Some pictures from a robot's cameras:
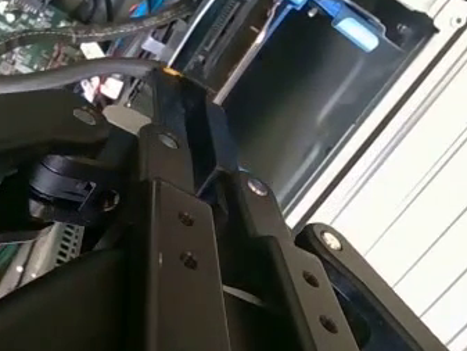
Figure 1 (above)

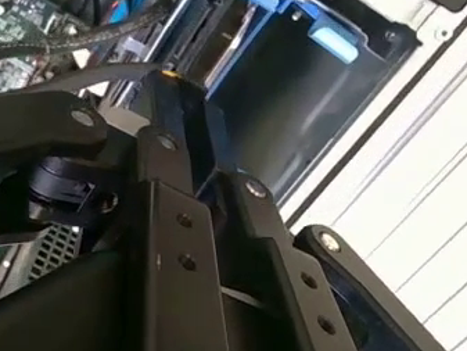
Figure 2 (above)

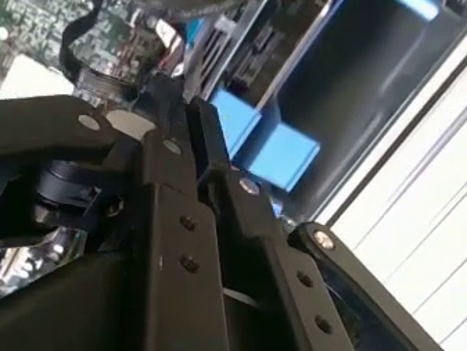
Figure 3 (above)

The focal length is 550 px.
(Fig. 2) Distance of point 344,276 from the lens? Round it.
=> Looks like 12 centimetres.
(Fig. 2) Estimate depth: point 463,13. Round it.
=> Close to 17 centimetres.
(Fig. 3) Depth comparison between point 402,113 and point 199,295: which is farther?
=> It's point 402,113.
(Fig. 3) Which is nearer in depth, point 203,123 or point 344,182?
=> Point 203,123 is nearer the lens.
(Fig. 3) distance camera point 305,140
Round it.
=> I'd estimate 24 centimetres.
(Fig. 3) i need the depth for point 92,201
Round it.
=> It's about 11 centimetres away.
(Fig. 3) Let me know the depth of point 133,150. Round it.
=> Depth: 12 centimetres.
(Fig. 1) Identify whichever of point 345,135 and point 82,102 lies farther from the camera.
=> I'd go with point 345,135.
